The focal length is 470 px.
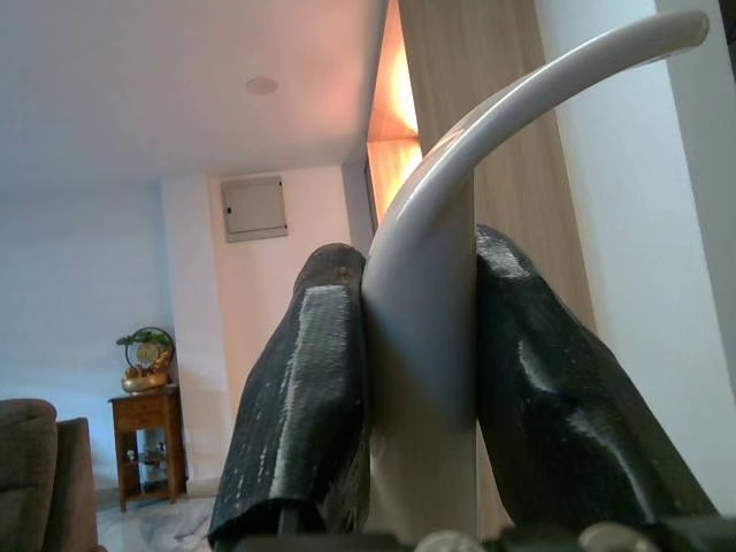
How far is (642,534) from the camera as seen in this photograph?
0.069 meters

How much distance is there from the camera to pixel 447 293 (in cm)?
7.3

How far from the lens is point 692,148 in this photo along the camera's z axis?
88.7cm

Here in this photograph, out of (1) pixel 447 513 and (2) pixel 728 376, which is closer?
(1) pixel 447 513

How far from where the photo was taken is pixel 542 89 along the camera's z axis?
6.3cm

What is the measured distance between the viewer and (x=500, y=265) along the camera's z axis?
7.4 centimetres

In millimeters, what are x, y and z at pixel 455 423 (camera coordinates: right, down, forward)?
(14, 26, 76)

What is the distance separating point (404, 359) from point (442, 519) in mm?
33

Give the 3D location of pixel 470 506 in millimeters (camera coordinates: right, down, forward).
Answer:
(19, 45, 86)

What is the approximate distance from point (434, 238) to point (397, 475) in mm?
41

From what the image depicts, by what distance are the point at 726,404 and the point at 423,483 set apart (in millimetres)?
1091

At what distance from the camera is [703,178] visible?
0.887m

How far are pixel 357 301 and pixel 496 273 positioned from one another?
0.073ft

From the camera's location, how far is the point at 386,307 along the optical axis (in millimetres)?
72

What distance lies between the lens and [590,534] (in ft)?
0.227

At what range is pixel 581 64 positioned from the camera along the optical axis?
0.062m

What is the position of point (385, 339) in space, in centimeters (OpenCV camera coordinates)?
(0.3, 1.1, 7.3)
